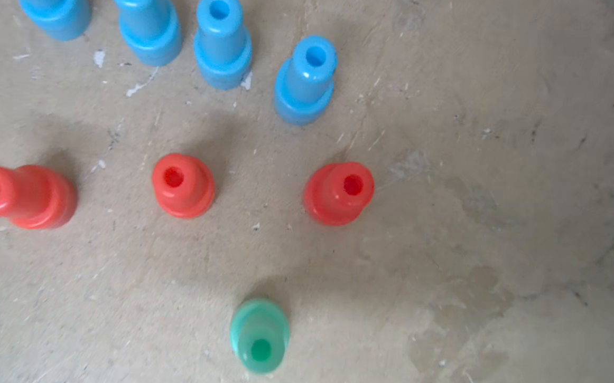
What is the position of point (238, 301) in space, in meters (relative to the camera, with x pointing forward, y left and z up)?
(0.162, 0.033, -0.049)

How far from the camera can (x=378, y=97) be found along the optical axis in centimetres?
18.8

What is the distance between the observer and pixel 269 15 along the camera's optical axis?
18.3cm

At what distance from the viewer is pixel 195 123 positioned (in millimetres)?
169

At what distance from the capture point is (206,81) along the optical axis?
17.1 centimetres

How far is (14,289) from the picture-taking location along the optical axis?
0.142 metres

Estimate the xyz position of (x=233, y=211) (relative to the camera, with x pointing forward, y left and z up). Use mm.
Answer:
(167, 36, -9)

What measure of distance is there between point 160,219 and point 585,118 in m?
0.215

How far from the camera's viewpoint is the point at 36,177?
12.9cm

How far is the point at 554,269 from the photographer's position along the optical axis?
0.638ft

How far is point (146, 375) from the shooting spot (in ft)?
0.490

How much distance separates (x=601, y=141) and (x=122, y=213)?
0.238 metres

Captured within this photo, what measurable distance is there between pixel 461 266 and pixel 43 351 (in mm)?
202

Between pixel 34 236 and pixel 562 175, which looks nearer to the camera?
pixel 34 236

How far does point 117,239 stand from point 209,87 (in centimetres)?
8.1

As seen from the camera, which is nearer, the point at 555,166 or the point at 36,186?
the point at 36,186

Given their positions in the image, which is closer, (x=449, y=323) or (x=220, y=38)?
(x=220, y=38)
